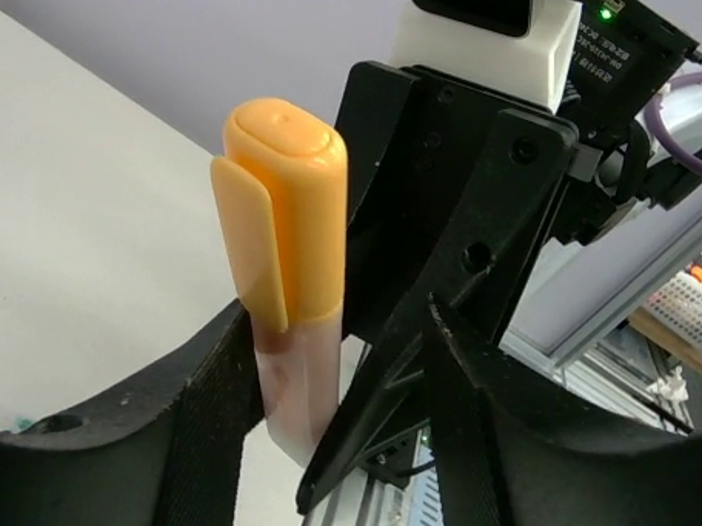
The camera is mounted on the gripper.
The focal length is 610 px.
How far back from the lens is the cap located at (287, 223)? Use a full sentence. -> The camera is separated from the cap located at (287, 223) by 105mm.
Determine whether the point at (53, 31) is positioned at a distance of less than 2000mm from the camera. -> Yep
Find out if the point at (173, 303) is farther than 1000mm from the camera -> Nope
I want to know how far the point at (387, 354) is from the camera. Use a full sentence. -> The point at (387, 354) has a depth from the camera of 166mm.
camera to the point at (340, 432) distance pls
Tell me briefly. -> From the lens, the point at (340, 432) is about 161mm away.
From where this photo was taken, how far away is the point at (513, 68)? Use a full sentence. -> The distance between the lens and the point at (513, 68) is 182mm.
For this image, determine the depth of the point at (370, 236). Use a full sentence. -> The photo places the point at (370, 236) at a depth of 205mm.
